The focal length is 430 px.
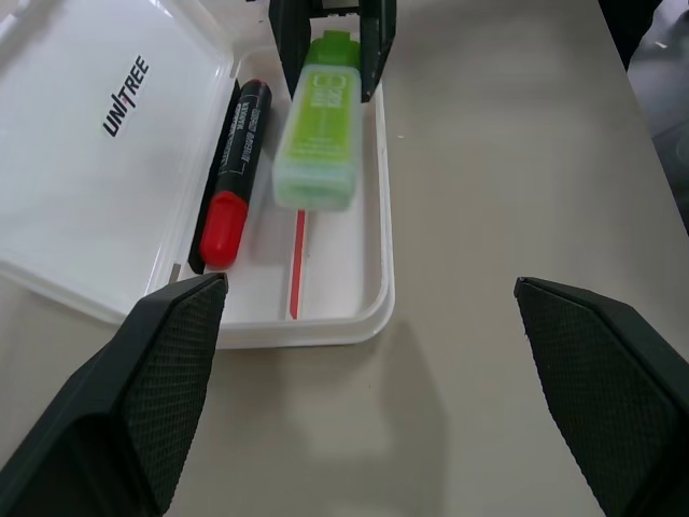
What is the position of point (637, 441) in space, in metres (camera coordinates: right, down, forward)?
(0.043, 0.027, 0.061)

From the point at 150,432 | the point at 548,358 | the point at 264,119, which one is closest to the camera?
the point at 150,432

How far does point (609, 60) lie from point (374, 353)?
0.688 feet

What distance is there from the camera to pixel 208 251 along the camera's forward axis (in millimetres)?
177

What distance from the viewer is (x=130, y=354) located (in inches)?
2.46

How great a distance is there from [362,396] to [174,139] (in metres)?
0.141

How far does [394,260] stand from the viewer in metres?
0.179

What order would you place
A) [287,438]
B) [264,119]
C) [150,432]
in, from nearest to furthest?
[150,432] → [287,438] → [264,119]

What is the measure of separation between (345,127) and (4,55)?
0.361 ft

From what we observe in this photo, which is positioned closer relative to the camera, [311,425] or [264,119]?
[311,425]

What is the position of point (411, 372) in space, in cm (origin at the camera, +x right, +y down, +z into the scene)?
(2.5, 4.1, 15.5)

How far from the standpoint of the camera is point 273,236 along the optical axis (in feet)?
0.658

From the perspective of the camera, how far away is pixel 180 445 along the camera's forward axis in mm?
73

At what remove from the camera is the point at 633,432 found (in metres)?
0.062

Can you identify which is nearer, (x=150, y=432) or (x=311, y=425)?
(x=150, y=432)

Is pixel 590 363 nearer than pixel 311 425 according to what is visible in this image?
Yes

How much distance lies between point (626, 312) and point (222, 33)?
254mm

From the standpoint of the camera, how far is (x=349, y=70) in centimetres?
16.1

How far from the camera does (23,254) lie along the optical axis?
12.7 centimetres

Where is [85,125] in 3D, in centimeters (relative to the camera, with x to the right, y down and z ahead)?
(-9.5, -5.0, 15.4)

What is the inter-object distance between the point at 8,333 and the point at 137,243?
8.5 cm

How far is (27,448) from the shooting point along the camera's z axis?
5.3cm

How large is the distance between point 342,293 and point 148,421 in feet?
0.396
